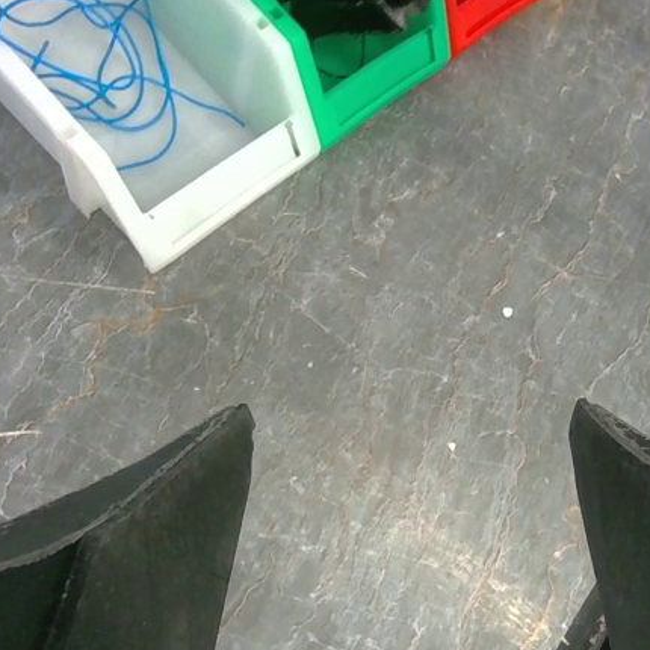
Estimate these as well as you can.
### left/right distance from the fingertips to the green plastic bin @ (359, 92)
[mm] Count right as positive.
-32

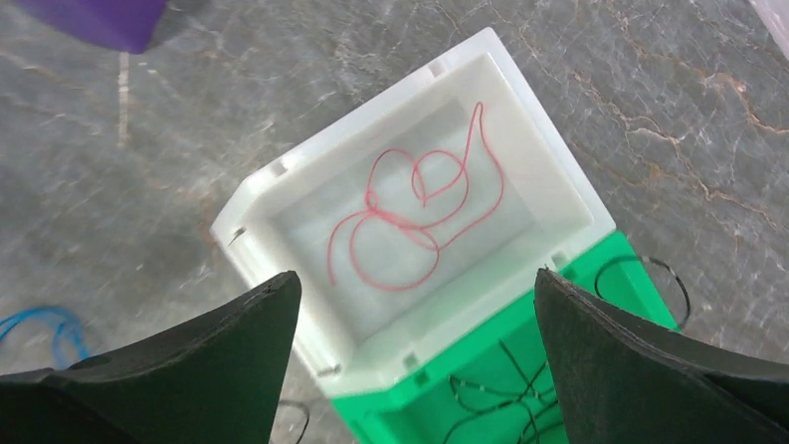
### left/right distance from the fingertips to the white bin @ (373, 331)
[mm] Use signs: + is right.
-29

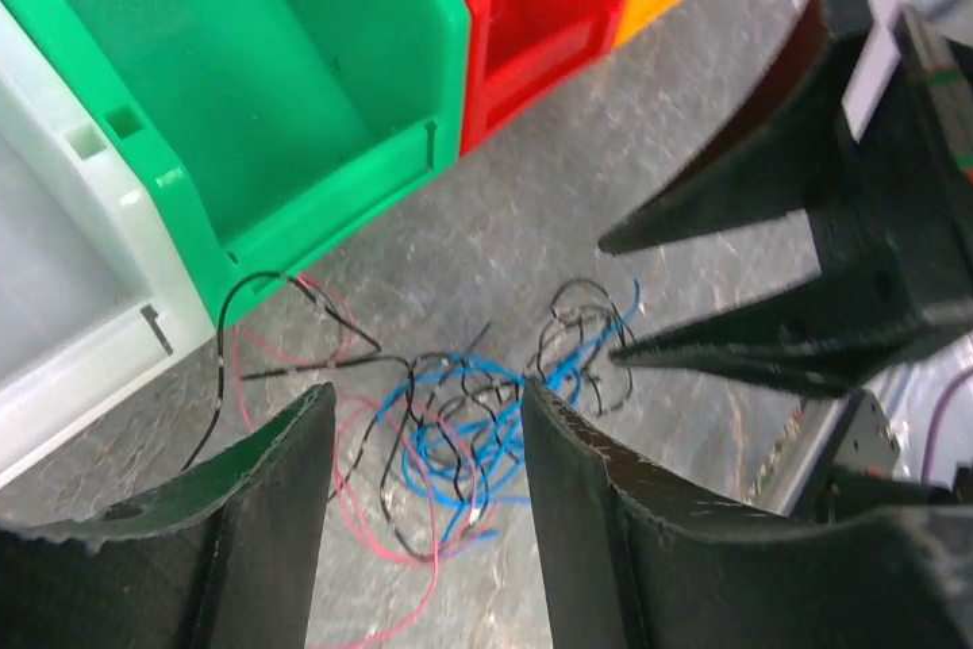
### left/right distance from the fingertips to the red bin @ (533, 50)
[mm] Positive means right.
+45

